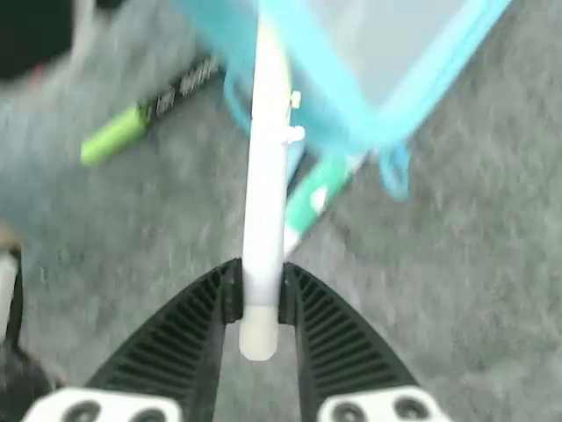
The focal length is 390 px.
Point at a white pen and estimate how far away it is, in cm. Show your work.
Pixel: (263, 193)
Edge pixels: (262, 360), (283, 45)
Size in the image = √((283 - 262)² + (360 - 45)²) = 316 px
Actual size ≈ 10.0 cm
Distance from the camera = focal length · actual size / size in the image = 390 · 10.0 / 316 = 12.3 cm
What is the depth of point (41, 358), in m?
0.257
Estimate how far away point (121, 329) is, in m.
0.253
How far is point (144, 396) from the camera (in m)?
0.077
